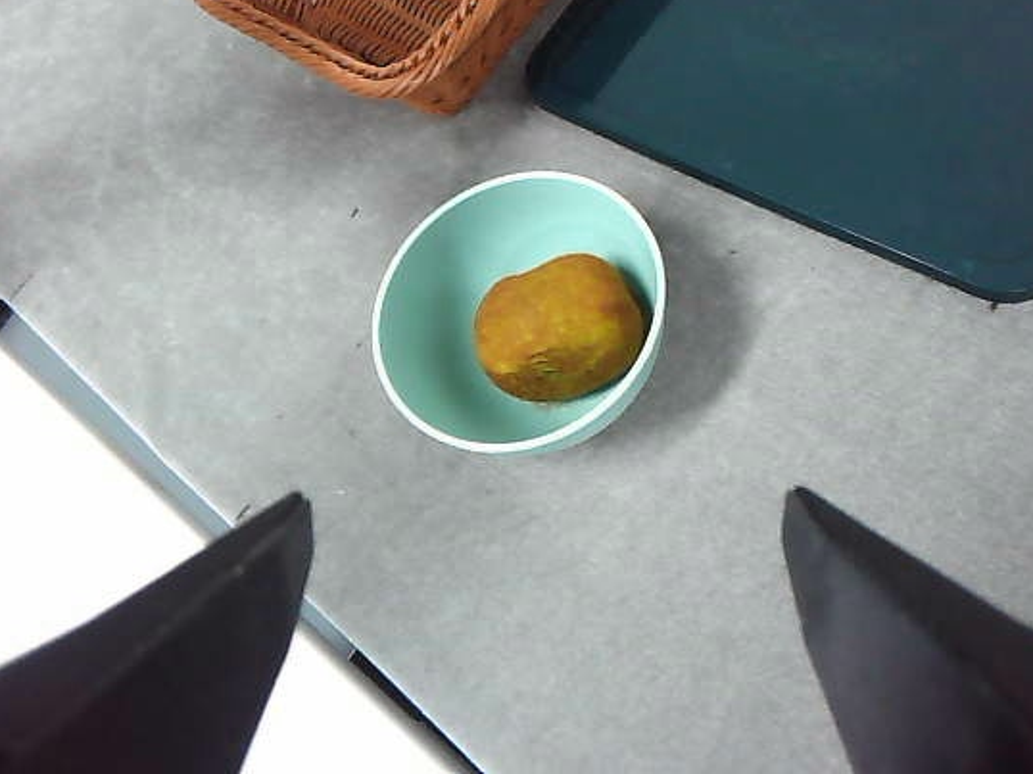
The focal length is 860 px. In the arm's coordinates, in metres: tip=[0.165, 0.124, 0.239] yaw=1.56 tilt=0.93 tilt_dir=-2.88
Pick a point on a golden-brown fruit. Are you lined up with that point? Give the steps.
Golden-brown fruit: at (559, 327)
Going straight down, the gripper lands at: (750, 689)
Gap right in the image ≈ -0.053 m
Gap up in the image ≈ 0.124 m
Image right, in the arm's axes = (cos(yaw), sin(yaw)) = (cos(1.56), sin(1.56)) = (0.011, 1.000)
Image up, in the arm's axes = (-sin(yaw), cos(yaw)) = (-1.000, 0.011)
Move = gap right × image right + gap up × image up = -0.053 × (0.011, 1.000) + 0.124 × (-1.000, 0.011) = (-0.125, -0.052) m
New position = tip + move = (0.165, 0.124) + (-0.125, -0.052) = (0.040, 0.072) m
Length of the move = √((-0.125)² + (-0.052)²) = 0.135 m
Lined up (within 0.02 m)? 0.135 ≥ 0.02, so no
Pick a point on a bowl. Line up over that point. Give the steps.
Bowl: at (421, 333)
Going straight down, the gripper lands at: (750, 689)
Gap right in the image ≈ -0.117 m
Gap up in the image ≈ 0.137 m
Image right, in the arm's axes = (cos(yaw), sin(yaw)) = (cos(1.56), sin(1.56)) = (0.011, 1.000)
Image up, in the arm's axes = (-sin(yaw), cos(yaw)) = (-1.000, 0.011)
Move = gap right × image right + gap up × image up = -0.117 × (0.011, 1.000) + 0.137 × (-1.000, 0.011) = (-0.138, -0.115) m
New position = tip + move = (0.165, 0.124) + (-0.138, -0.115) = (0.027, 0.009) m
Length of the move = √((-0.138)² + (-0.115)²) = 0.180 m
Lined up before moving (within 0.02 m)? 0.180 ≥ 0.02, so no
